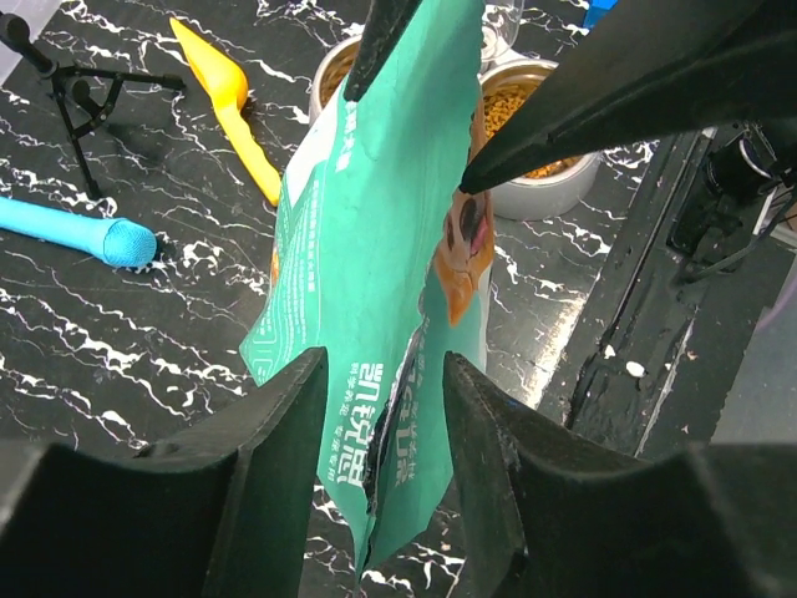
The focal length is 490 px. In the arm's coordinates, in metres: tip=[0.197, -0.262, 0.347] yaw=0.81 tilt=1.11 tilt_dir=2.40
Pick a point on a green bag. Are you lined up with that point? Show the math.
Green bag: at (371, 177)
Spot straight below the gripper: (384, 364)
Offset right in the picture ~ -0.005 m
Offset up in the picture ~ 0.069 m
Picture right, in the arm's axes = (cos(yaw), sin(yaw)) = (cos(0.81), sin(0.81)) = (0.689, 0.724)
Picture up, in the arm's axes = (-sin(yaw), cos(yaw)) = (-0.724, 0.689)
Move = offset right * picture right + offset up * picture up = -0.005 * (0.689, 0.724) + 0.069 * (-0.724, 0.689) = (-0.053, 0.044) m
New position = tip + move = (0.197, -0.262) + (-0.053, 0.044) = (0.144, -0.218) m
Length of the move = sqrt((-0.053)**2 + 0.044**2) = 0.069 m
Lined up (within 0.02 m)? 0.069 >= 0.02, so no
